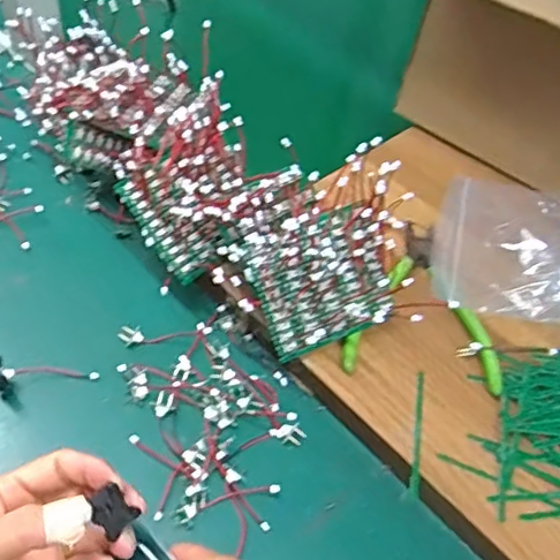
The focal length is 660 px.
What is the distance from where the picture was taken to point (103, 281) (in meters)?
0.49

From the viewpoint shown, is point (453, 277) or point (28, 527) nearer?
point (28, 527)

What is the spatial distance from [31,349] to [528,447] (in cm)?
33.2

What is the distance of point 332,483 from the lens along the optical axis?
1.340 feet

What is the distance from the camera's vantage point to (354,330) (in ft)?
1.45

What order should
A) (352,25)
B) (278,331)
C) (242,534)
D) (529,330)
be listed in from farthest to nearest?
1. (352,25)
2. (529,330)
3. (278,331)
4. (242,534)

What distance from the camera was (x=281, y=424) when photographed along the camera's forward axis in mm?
428

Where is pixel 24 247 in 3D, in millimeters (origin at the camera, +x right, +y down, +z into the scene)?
(-195, -25, 501)

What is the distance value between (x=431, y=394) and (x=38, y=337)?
271mm

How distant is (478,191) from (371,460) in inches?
9.95

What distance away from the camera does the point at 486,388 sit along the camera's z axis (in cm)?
43.1

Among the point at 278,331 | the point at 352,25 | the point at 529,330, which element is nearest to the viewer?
the point at 278,331

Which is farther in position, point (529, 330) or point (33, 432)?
point (529, 330)

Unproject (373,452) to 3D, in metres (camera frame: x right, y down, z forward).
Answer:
(0.061, 0.111, 0.422)

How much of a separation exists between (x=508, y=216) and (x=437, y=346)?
0.14m

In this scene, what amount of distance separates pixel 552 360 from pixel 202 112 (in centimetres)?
29.4

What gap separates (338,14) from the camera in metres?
0.92

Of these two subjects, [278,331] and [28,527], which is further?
[278,331]

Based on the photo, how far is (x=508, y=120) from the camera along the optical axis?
21.49 inches

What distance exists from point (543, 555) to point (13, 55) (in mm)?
619

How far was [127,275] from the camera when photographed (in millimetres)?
492

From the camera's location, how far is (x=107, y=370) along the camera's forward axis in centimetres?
44.1

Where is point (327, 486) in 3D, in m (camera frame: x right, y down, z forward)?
(0.030, 0.129, 0.406)
